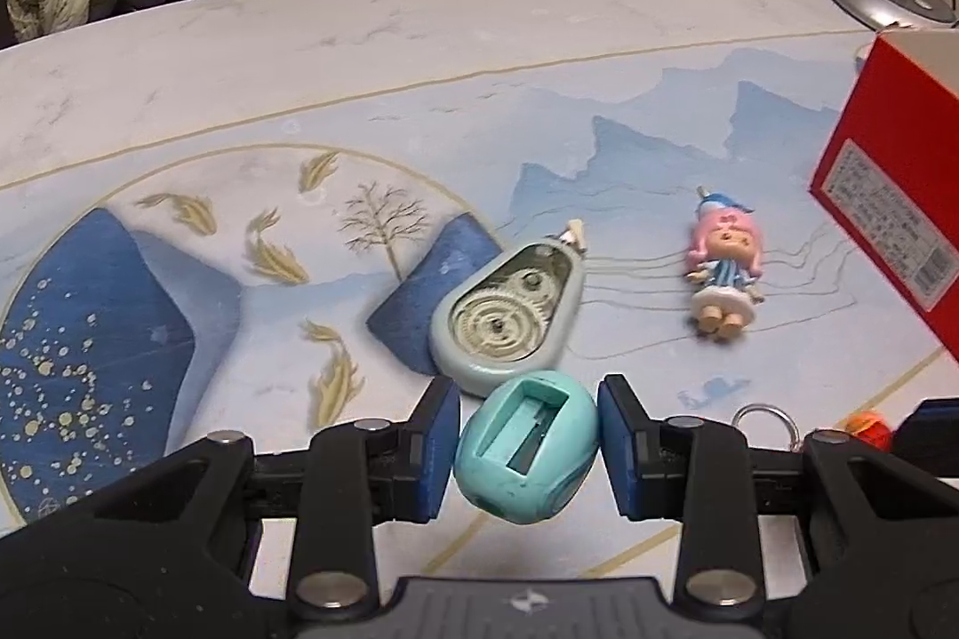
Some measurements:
If the pink-haired doll were pushed toward the right edge of the photo, would it get horizontally farther from the teal egg-shaped sharpener?

yes

In image coordinates where x increases rightward, what sign, positive or negative, does the horizontal displacement from the pink-haired doll to the teal egg-shaped sharpener have?

negative

If the photo were a map with north at the top, would the teal egg-shaped sharpener be south of the pink-haired doll?

yes

Leaving out the nearer of the teal egg-shaped sharpener and the pink-haired doll to the camera, is the pink-haired doll the one left?

yes

